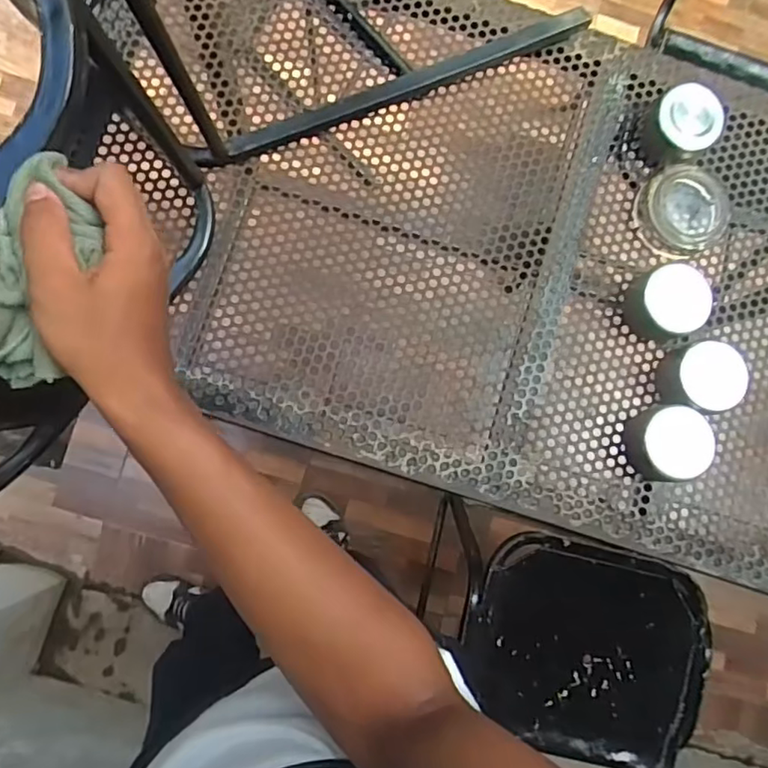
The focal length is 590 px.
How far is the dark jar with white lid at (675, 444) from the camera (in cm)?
63.8
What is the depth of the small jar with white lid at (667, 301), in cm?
65.3
